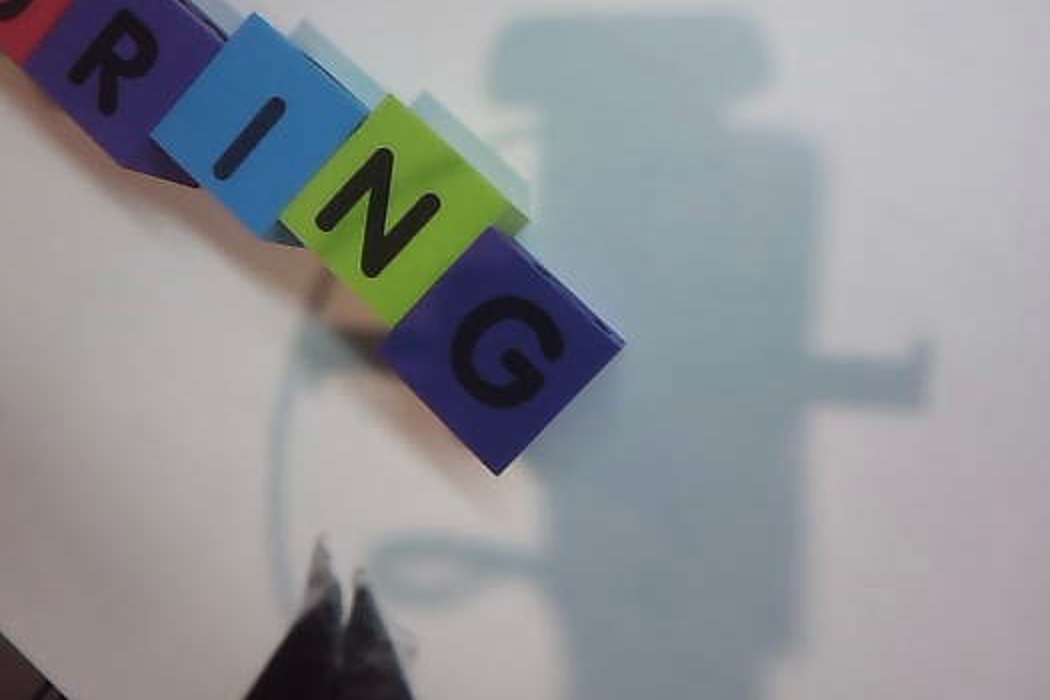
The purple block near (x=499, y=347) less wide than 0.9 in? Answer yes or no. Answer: no
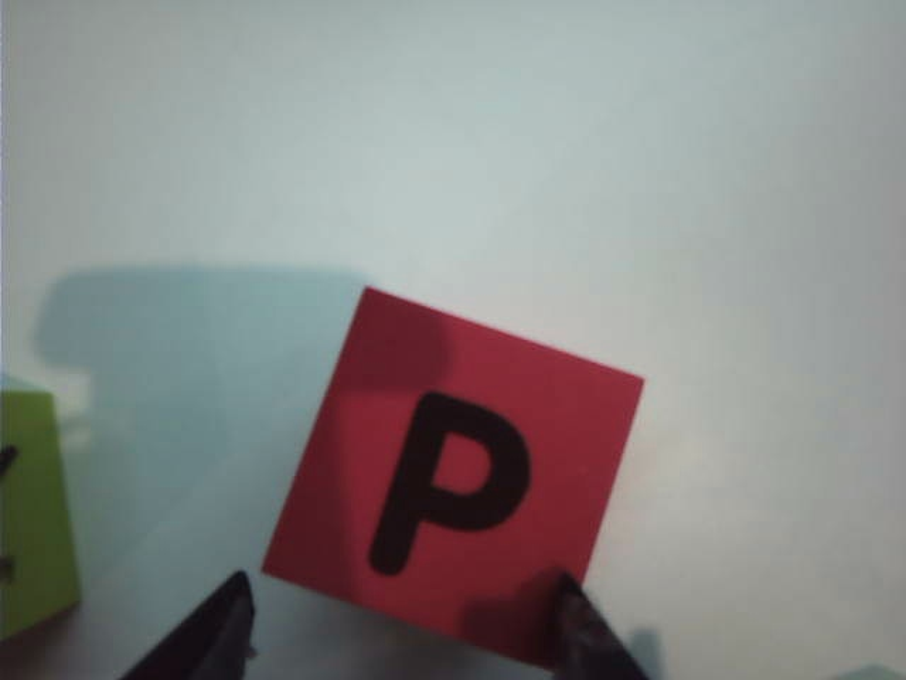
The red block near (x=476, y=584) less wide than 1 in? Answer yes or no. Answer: no
